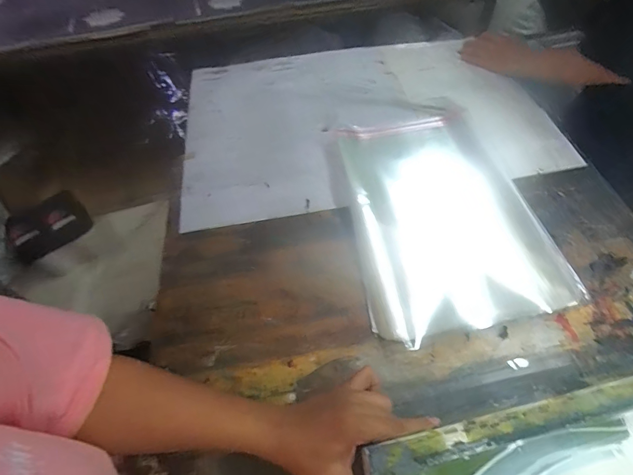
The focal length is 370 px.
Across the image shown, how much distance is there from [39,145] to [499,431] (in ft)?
5.724

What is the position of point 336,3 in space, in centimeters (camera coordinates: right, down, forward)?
(7.4, -85.2, 128.4)

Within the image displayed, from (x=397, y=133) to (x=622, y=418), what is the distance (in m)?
0.502

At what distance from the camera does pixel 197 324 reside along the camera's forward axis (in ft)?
1.672

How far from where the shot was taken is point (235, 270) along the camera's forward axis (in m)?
0.557

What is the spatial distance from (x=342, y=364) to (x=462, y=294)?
18.5 centimetres

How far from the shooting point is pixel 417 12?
138.2 centimetres

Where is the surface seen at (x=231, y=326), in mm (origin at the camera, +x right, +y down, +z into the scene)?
(-112, 118, 507)

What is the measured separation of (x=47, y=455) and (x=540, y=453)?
0.435m

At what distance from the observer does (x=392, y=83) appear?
0.772 meters

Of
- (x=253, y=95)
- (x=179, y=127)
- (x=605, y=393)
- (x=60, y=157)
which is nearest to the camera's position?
(x=605, y=393)

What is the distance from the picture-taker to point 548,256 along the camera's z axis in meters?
0.499

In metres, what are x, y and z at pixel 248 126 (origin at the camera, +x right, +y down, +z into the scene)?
(-0.129, -0.216, 0.708)

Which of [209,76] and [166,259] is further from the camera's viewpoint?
[209,76]

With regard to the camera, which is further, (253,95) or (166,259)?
(253,95)

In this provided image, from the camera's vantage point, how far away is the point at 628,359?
1.441 feet

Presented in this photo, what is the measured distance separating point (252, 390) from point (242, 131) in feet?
1.520

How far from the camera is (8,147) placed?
56.78 inches

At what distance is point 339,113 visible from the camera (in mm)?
728

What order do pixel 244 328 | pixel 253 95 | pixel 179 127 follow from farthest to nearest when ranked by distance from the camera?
pixel 179 127
pixel 253 95
pixel 244 328

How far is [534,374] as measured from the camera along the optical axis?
441 millimetres

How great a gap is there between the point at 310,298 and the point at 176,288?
191 mm

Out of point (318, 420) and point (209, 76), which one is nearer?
point (318, 420)
